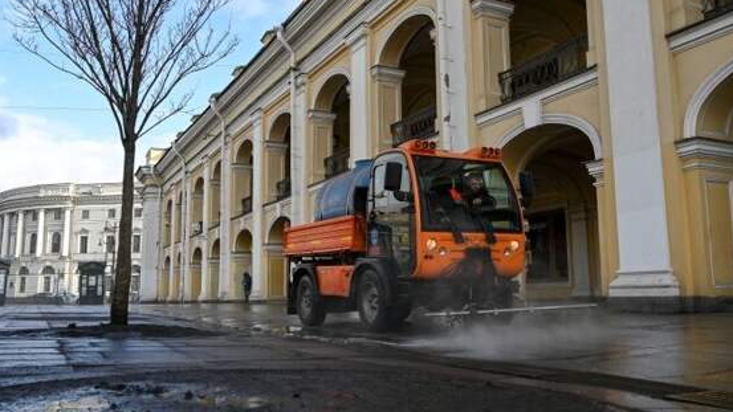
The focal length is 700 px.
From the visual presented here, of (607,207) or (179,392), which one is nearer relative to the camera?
(179,392)

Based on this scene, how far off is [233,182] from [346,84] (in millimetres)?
12900

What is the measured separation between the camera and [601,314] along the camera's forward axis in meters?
12.0

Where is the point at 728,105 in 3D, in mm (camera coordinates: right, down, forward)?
(6152, -1712, 11804)

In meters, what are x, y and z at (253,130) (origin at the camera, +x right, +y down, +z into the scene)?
(-5.33, -3.58, 33.45)

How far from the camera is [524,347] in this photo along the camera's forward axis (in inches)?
312

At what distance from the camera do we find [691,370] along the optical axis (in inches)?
219

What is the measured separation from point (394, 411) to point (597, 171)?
10633 millimetres

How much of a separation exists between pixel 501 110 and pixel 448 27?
3255mm

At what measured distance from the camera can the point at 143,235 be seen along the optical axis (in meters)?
58.6

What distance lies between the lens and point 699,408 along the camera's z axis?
4.09m

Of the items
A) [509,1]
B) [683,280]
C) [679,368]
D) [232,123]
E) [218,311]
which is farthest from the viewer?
[232,123]

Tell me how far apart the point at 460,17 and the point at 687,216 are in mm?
8555

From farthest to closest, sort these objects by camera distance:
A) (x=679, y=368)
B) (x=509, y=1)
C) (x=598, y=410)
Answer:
(x=509, y=1), (x=679, y=368), (x=598, y=410)

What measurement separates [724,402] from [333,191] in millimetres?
9080

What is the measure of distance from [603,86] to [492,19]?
4.84 metres

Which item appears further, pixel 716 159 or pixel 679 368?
pixel 716 159

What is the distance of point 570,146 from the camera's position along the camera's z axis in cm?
2024

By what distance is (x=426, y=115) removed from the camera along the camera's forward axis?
66.5 ft

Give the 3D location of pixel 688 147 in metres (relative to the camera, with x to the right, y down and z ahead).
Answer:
(5.36, -0.97, 11.58)

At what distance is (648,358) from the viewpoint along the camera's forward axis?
6.37 m

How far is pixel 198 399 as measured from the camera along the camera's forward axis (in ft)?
14.2
